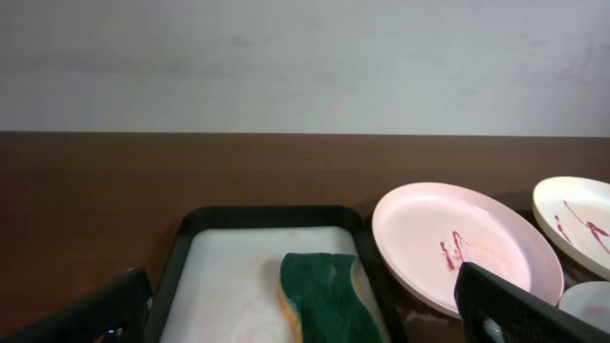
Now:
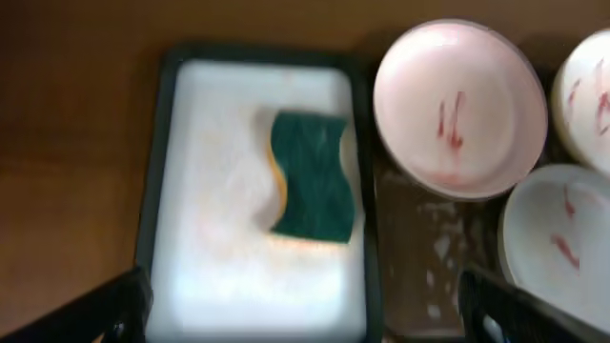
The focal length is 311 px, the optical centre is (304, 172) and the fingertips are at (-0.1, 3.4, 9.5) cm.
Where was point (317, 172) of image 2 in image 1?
[332, 305]
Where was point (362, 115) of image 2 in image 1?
[369, 257]
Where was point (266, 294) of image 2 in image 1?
out of view
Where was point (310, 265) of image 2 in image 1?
out of view
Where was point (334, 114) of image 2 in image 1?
[339, 253]
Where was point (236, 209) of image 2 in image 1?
out of view
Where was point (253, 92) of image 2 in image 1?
[261, 249]
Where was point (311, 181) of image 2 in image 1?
[327, 315]
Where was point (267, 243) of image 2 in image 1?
out of view
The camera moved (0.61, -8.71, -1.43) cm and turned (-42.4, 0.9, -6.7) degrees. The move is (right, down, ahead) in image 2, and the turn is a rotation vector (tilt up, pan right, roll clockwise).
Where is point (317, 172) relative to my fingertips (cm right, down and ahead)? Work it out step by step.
Same point in image 1: (332, 305)
Lens distortion: small
With the camera's turn undone = (332, 305) rotated by (42.4, -0.9, 6.7) degrees = (325, 66)
Disparity in y = 66 - 172 = -106 px
Pixels from centre = 66 - 172 = -106 px
Depth = (focal length × move down - pixels from centre × move ahead) / disparity = (311 × (-8.71) - (-106) × (-1.43)) / (-106) = (-2708.81 - 151.58) / (-106) = -2860.39 / (-106) = 27.0 cm
Right of the camera = (x - centre x) × depth / focal length = (317 - 304) × 27.0 / 311 = 1.1 cm
Down from the camera = (y - centre y) × depth / focal length = (172 - 172) × 27.0 / 311 = 0.0 cm
From the fingertips = (right, down, depth) - fingertips = (1.1, 0.0, 27.0) - (-0.1, 3.4, 9.5) = (1.2, -3.4, 17.5) cm
Would the fingertips close on that exact spot? no
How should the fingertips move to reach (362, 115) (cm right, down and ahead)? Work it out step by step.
Same point in image 1: (369, 257)
Lens distortion: small
With the camera's turn undone = (369, 257) rotated by (42.4, -0.9, 6.7) degrees = (372, 21)
Disparity in y = 21 - 115 = -94 px
Pixels from centre = 21 - 172 = -151 px
Depth = (focal length × move down - pixels from centre × move ahead) / disparity = (311 × (-8.71) - (-151) × (-1.43)) / (-94) = (-2708.81 - 215.93) / (-94) = -2924.74 / (-94) = 31.1 cm
Right of the camera = (x - centre x) × depth / focal length = (362 - 304) × 31.1 / 311 = 5.8 cm
Down from the camera = (y - centre y) × depth / focal length = (115 - 172) × 31.1 / 311 = -5.7 cm
From the fingertips = (right, down, depth) - fingertips = (5.8, -5.7, 31.1) - (-0.1, 3.4, 9.5) = (5.9, -9.1, 21.6) cm
Would the fingertips close on that exact spot? no
